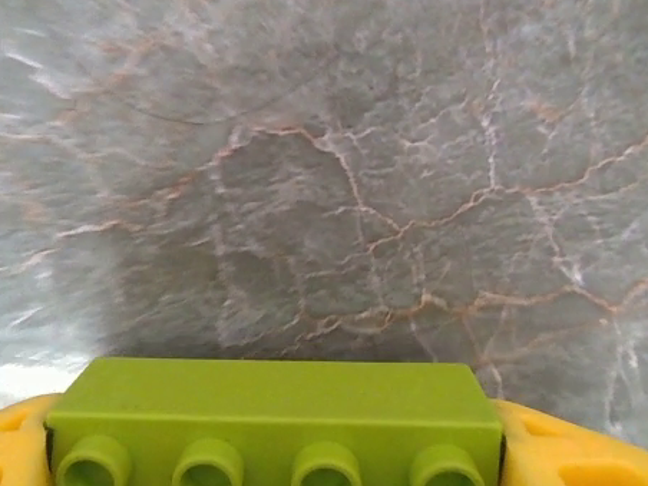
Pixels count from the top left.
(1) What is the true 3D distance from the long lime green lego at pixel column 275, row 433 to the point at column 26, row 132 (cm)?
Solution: About 6.7 cm
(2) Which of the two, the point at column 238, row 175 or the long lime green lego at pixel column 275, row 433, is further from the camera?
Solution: The point at column 238, row 175
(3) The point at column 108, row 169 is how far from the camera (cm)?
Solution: About 9.6 cm
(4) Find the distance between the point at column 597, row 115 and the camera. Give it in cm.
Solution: About 9.5 cm
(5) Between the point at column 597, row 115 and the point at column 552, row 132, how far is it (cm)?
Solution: About 0.8 cm
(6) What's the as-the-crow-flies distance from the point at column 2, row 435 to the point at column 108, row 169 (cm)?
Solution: About 4.5 cm
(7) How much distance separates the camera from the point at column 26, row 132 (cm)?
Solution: About 9.4 cm
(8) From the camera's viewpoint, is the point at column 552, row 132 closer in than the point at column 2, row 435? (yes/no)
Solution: No
